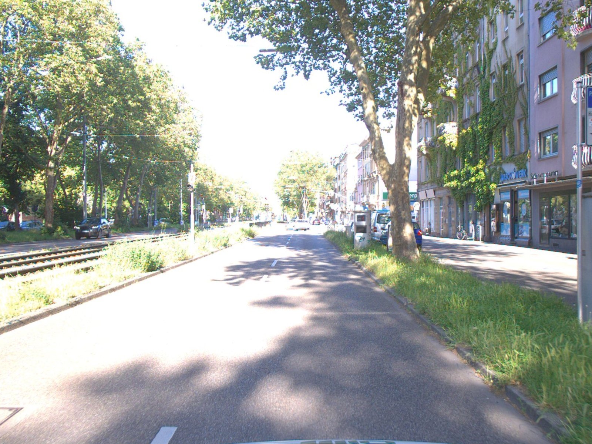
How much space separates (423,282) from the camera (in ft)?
38.1

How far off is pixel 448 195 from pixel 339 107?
31.3 meters

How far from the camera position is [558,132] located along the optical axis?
92.5ft

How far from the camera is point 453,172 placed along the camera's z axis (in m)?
46.8

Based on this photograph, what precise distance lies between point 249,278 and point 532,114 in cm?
2225

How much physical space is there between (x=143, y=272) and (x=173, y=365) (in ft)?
29.6

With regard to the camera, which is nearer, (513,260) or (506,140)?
(513,260)

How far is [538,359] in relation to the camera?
5.47 meters

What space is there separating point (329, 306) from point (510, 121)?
92.1 ft

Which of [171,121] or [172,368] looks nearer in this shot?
[172,368]

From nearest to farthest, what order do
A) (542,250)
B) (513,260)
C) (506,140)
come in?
(513,260) → (542,250) → (506,140)

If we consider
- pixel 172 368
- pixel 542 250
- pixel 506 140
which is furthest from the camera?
pixel 506 140

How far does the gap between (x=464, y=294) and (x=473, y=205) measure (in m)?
35.7

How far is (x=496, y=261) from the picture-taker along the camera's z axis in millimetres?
22259

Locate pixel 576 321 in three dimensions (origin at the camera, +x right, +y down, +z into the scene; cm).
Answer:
(360, 122, 756)

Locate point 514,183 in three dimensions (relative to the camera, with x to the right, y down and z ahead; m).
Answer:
(12.65, -2.12, 34.11)

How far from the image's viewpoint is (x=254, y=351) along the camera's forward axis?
7.15 m

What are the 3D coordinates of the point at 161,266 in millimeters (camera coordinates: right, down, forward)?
(-3613, 1131, 16185)

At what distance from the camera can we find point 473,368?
6.38 meters

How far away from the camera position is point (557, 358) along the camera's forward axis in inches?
189

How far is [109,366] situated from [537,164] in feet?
95.0

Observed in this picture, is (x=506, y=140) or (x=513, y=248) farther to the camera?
(x=506, y=140)

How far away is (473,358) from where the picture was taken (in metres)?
6.40
